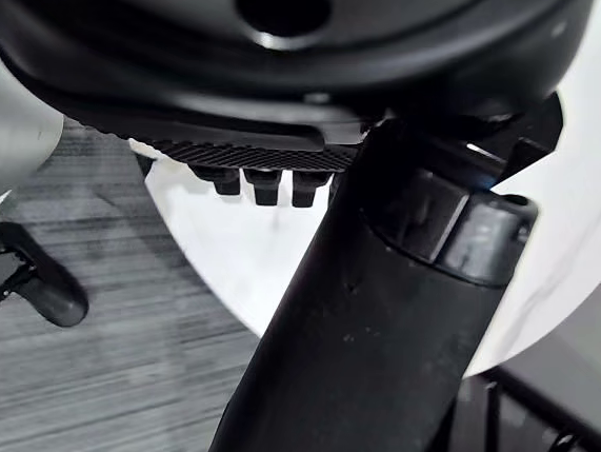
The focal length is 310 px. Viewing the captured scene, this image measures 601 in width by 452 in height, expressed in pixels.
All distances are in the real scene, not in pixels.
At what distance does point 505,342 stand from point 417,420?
0.480 metres

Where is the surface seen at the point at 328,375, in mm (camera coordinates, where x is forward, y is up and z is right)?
(58, -29, 5)

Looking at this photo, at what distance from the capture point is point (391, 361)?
57 mm

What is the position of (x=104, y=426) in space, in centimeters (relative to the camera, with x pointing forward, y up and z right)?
(67.6, -44.9, -44.1)

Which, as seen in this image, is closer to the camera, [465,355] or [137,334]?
[465,355]

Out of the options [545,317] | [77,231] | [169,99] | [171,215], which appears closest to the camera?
[169,99]

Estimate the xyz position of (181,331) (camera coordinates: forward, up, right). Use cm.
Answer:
(69.0, -23.7, -26.8)

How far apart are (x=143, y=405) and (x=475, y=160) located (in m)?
0.864

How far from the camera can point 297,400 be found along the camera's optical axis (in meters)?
0.059

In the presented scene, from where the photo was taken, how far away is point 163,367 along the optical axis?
27.34 inches

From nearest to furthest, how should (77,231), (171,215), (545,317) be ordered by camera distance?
(171,215) → (545,317) → (77,231)

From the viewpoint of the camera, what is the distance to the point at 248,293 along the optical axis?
26.6 centimetres

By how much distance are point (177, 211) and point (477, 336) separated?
204 mm

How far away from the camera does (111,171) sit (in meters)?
0.577

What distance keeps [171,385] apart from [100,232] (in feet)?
1.258

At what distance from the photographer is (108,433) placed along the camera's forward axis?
0.683 metres

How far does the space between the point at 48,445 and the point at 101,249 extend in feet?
1.505

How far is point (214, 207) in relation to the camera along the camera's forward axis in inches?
9.25

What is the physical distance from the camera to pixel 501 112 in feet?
0.176

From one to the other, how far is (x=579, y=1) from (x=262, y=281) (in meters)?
0.250

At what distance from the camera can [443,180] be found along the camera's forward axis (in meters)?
0.056

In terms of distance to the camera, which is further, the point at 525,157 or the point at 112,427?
the point at 112,427

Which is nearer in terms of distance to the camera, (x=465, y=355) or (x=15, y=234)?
(x=465, y=355)
